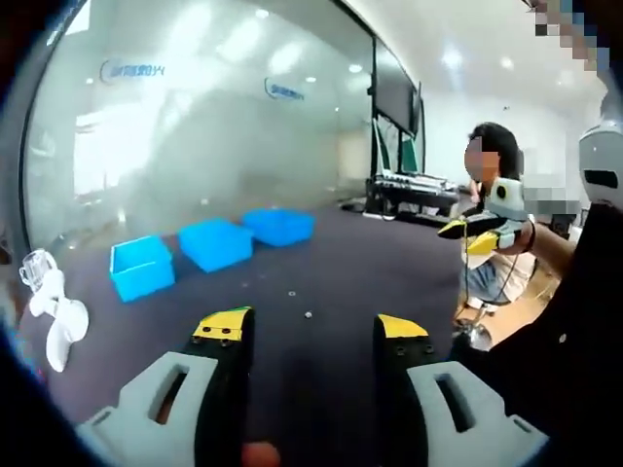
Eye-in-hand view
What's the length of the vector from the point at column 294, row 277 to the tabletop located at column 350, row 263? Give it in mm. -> Close to 119 millimetres.
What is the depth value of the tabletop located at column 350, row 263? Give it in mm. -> Roughly 399 millimetres from the viewpoint.
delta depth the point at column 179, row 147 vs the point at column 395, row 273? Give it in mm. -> 145 millimetres, approximately.
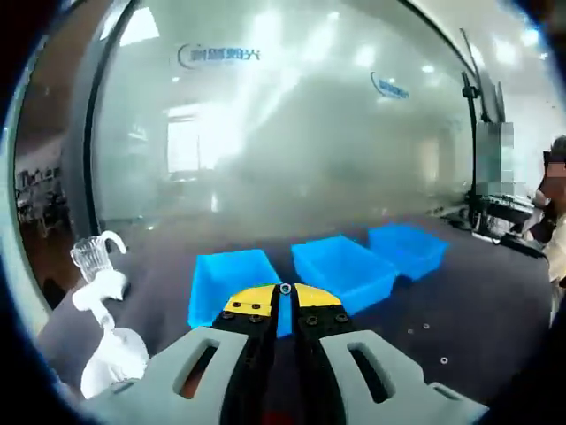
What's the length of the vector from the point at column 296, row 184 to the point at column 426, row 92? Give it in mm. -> Close to 862 millimetres.
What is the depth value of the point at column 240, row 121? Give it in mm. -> Roughly 443 millimetres from the viewpoint.
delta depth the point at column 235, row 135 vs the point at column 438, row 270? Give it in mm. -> 165 millimetres, approximately.
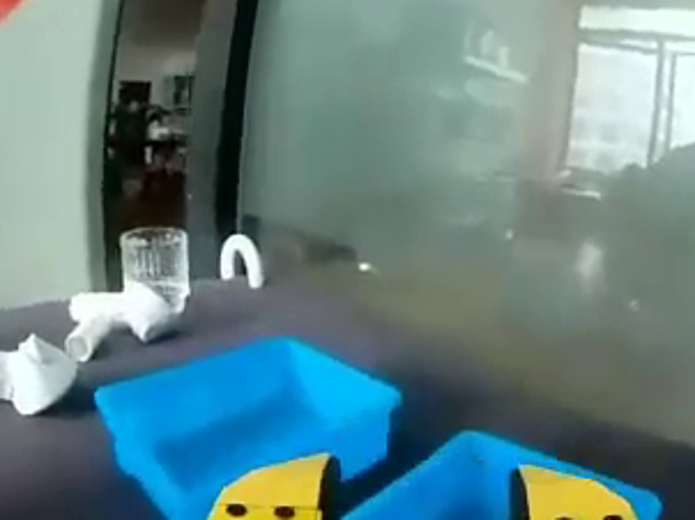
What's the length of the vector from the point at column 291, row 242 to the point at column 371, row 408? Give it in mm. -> Close to 419 millimetres.
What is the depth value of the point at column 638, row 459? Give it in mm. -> Roughly 296 millimetres from the viewpoint.
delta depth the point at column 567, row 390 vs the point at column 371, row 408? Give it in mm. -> 122 millimetres, approximately.
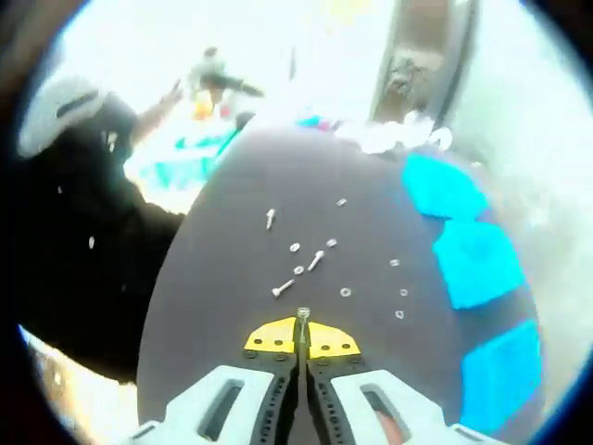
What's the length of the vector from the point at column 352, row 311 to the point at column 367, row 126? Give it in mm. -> Close to 547 millimetres.
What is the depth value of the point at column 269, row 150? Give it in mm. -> Roughly 374 millimetres from the viewpoint.
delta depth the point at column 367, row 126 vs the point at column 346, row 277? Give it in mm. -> 317 millimetres, approximately.
